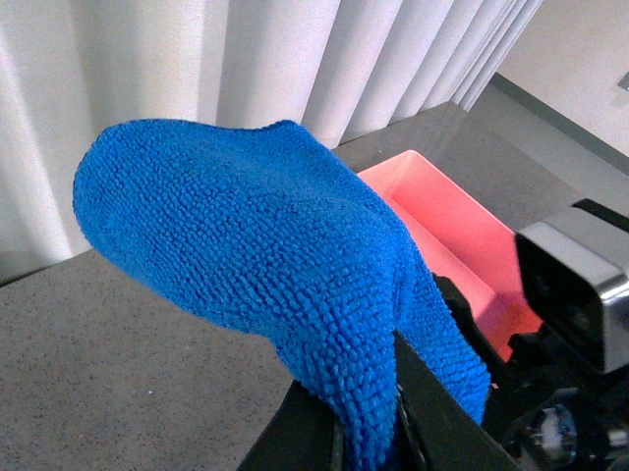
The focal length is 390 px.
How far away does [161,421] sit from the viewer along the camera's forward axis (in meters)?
0.40

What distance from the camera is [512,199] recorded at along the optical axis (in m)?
0.84

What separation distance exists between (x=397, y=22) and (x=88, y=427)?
2.321ft

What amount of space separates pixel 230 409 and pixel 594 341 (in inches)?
14.48

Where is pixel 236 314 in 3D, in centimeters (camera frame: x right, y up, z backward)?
(-1.6, -1.5, -8.0)

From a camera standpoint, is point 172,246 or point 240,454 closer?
point 172,246

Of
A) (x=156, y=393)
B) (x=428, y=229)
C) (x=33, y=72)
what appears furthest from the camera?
(x=428, y=229)

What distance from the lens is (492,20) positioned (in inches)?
34.16

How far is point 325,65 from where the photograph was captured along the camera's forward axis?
601mm

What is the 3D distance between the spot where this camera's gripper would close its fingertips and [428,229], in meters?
0.59

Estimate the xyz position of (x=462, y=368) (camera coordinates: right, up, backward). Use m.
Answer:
(0.042, -0.036, -0.110)

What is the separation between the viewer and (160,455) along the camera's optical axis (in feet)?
1.24

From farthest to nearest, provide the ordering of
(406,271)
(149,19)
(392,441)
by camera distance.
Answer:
(149,19)
(406,271)
(392,441)

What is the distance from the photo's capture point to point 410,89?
84.1 cm

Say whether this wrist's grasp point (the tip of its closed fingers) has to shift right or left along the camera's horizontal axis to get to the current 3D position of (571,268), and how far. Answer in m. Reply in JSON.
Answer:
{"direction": "right", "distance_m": 0.084}

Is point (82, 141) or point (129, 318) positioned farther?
point (129, 318)

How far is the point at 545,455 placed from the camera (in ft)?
0.56

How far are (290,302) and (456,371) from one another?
0.203 feet

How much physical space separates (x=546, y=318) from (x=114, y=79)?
16.25 inches

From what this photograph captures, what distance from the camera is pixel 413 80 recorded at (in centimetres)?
82.5

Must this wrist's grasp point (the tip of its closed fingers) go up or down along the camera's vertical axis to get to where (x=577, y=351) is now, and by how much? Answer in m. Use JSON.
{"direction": "down", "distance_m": 0.024}

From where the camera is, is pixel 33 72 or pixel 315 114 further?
pixel 315 114

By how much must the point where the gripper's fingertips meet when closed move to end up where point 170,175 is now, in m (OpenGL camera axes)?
(-0.047, 0.039, -0.003)

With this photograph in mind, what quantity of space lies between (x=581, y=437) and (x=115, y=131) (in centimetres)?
21.6

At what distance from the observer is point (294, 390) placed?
7.0cm

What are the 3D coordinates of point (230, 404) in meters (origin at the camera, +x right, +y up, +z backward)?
(-0.091, -0.179, -0.426)

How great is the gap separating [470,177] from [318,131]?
1.250 ft
